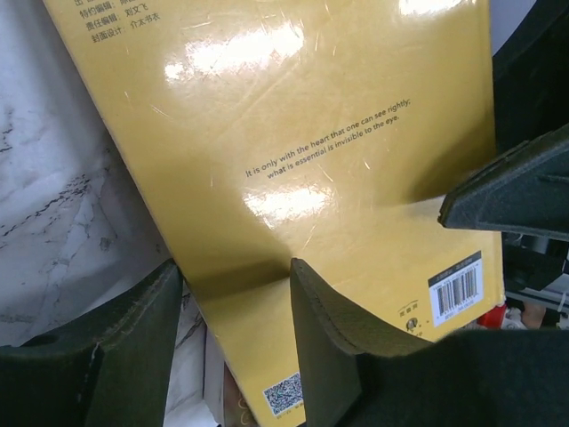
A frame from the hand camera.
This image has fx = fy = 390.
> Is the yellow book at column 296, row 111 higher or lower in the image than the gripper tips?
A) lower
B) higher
B) higher
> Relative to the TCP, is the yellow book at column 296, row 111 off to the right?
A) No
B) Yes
B) Yes
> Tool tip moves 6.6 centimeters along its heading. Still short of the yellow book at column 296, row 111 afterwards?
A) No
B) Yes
A) No
